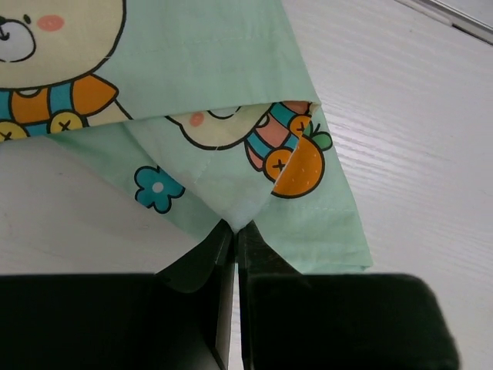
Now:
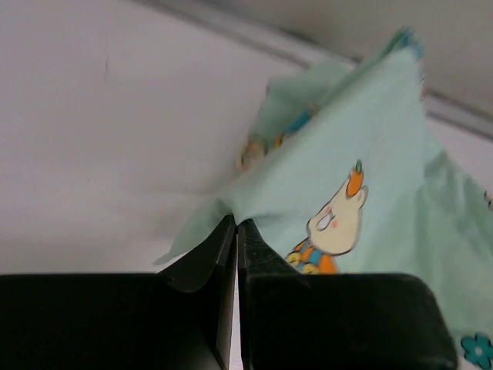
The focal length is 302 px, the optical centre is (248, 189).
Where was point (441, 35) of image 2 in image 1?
out of view
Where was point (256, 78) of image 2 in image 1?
out of view
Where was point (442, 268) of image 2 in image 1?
out of view
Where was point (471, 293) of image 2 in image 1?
out of view
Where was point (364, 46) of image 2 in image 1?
out of view
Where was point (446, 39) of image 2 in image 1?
out of view
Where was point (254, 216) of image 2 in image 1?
moved
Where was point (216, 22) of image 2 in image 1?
out of view
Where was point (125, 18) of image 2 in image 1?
out of view
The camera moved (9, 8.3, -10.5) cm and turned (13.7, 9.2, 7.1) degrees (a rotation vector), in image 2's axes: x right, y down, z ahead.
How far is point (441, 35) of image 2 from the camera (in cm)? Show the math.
Match in image 1: out of view, so can't triangulate
Depth ~ 27.1 cm
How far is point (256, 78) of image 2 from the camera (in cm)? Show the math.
Match in image 1: out of view, so can't triangulate
Depth ~ 28.5 cm
